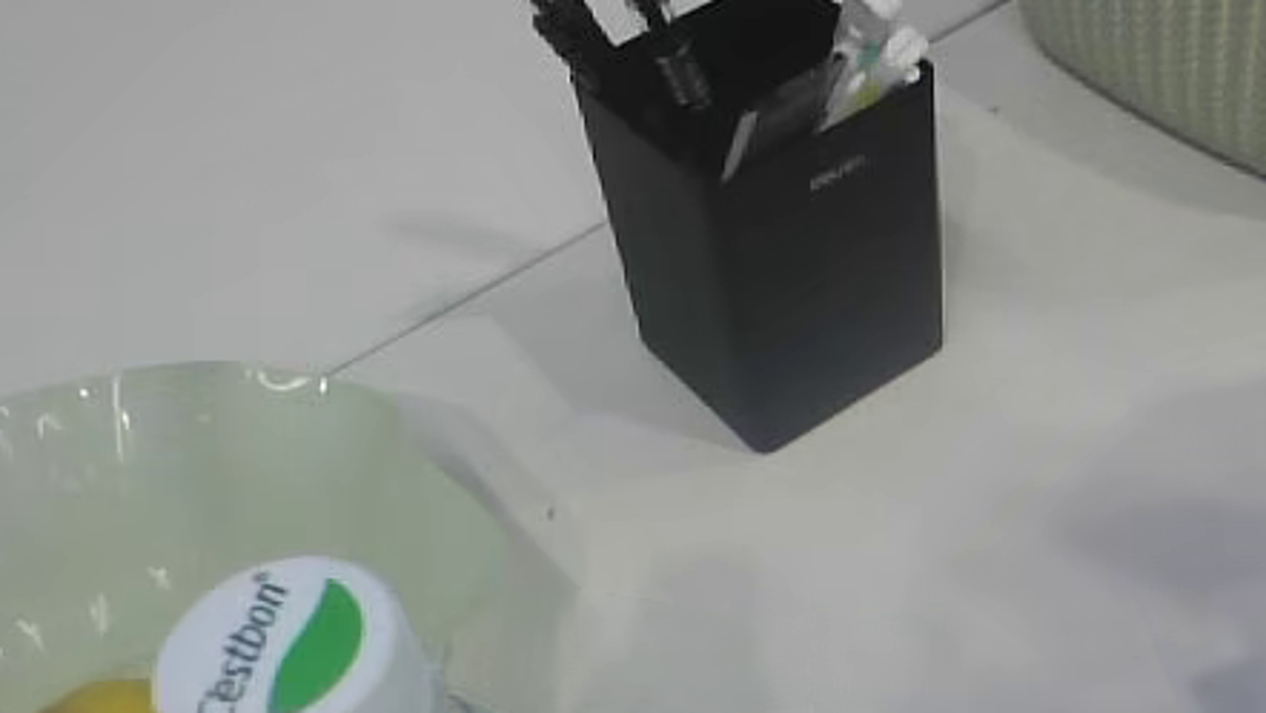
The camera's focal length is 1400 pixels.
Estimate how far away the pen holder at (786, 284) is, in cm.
43.2
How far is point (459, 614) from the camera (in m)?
0.350
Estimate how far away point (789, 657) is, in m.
0.385
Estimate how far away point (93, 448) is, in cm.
41.1
